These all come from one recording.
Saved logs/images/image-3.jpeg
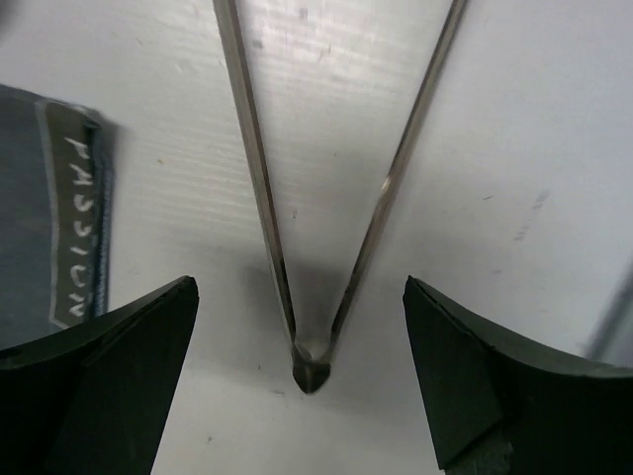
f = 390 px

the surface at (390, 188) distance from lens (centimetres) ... 17.5
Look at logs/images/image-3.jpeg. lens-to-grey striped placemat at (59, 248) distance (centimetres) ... 18.1
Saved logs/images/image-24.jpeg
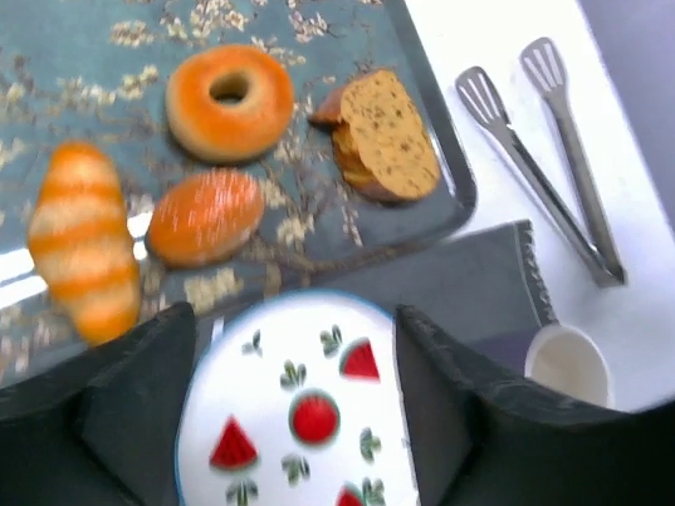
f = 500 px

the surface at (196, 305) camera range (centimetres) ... 34.1
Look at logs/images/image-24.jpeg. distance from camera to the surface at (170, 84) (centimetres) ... 33.7
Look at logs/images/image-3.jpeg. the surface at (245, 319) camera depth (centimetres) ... 20.0
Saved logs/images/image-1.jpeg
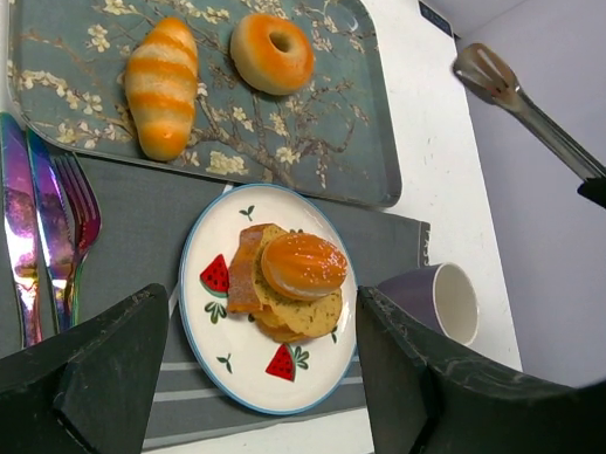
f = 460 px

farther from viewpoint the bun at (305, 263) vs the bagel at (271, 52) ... bagel
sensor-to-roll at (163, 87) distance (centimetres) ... 35.7
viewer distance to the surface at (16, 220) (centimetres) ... 29.0
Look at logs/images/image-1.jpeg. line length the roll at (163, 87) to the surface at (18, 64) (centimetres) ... 10.2
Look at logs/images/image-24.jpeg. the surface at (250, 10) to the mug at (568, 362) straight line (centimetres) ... 37.5
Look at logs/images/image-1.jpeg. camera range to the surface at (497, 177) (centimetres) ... 86.8
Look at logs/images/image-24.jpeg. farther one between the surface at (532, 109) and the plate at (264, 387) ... surface at (532, 109)
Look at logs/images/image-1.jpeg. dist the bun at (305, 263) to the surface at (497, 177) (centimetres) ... 62.5
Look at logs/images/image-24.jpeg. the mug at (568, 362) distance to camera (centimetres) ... 37.0
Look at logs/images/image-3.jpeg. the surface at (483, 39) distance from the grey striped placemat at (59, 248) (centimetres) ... 20.8
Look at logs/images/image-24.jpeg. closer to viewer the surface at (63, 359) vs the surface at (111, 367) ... surface at (111, 367)
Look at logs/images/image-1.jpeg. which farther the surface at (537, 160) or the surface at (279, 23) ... surface at (537, 160)
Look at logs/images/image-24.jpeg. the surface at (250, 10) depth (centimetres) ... 40.9
